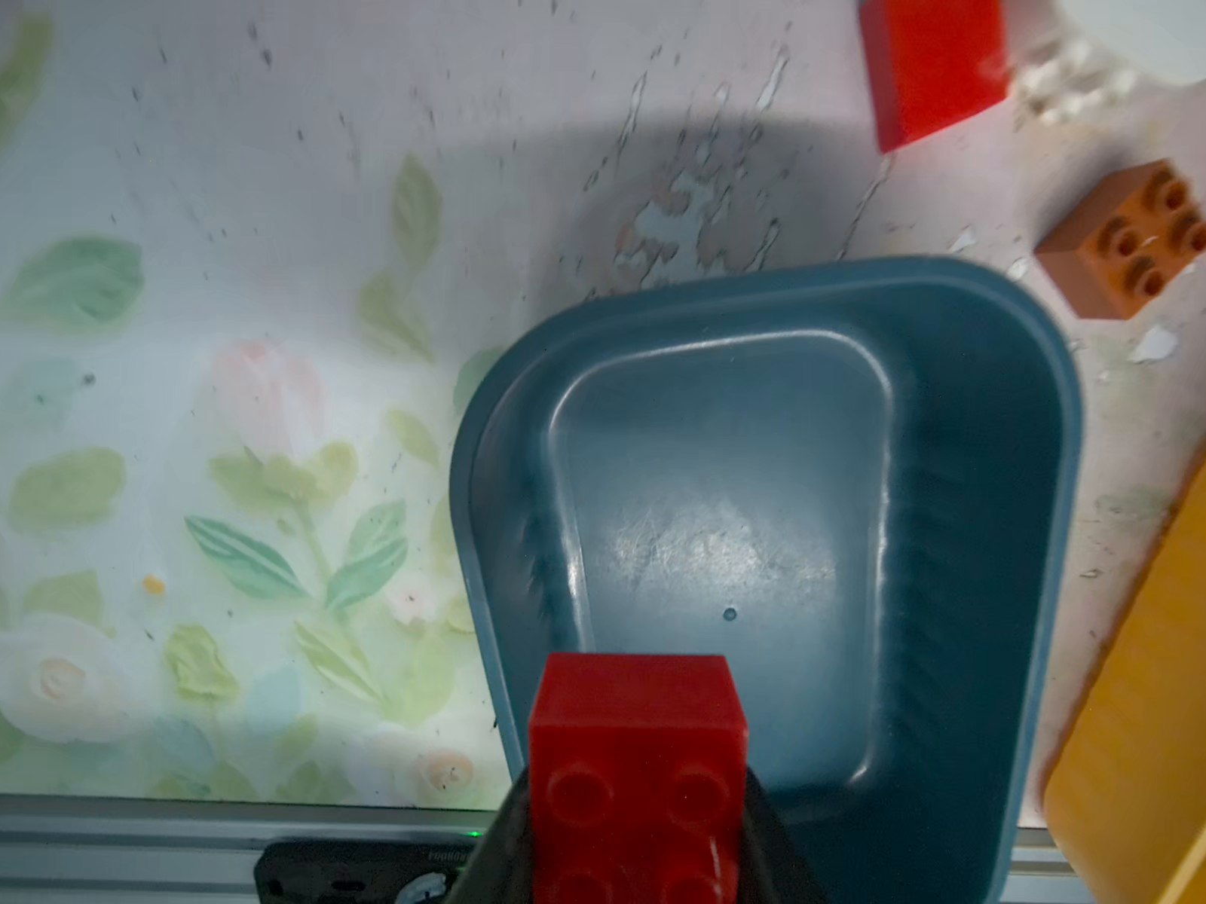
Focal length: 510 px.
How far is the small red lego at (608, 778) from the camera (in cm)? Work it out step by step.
True size ≈ 3.1 cm
Edge pixels: (530, 778), (745, 778)
Size in the image = 745 − 530 = 215 px
Depth = focal length × true size / size in the image = 510 × 3.1 / 215 = 7.4 cm
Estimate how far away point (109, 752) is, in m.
0.234
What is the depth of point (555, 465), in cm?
19.1
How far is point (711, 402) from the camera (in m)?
0.187
